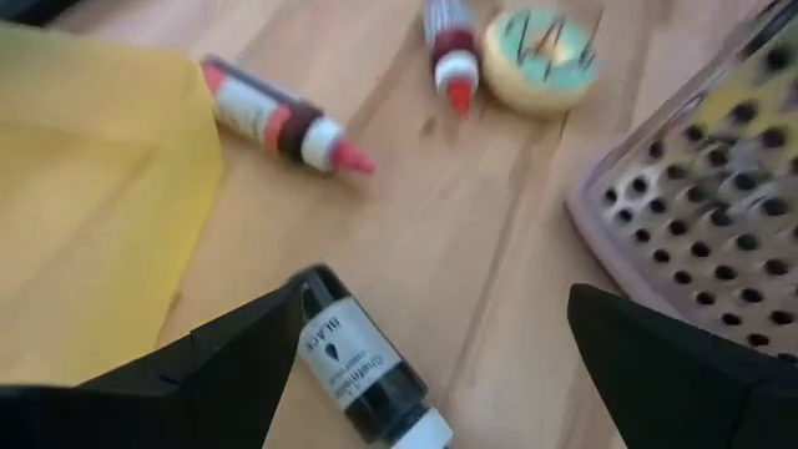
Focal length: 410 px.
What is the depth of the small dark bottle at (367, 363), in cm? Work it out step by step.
True size ~ 3.2 cm
Edges: (329, 392), (391, 345)
Size in pixels = sqrt((391 - 329)**2 + (392 - 345)**2) = 78 px
Distance from the camera = focal length * true size / size in pixels = 410 * 3.2 / 78 = 16.8 cm
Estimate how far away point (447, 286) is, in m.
0.22
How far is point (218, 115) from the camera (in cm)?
23.4
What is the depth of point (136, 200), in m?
0.23
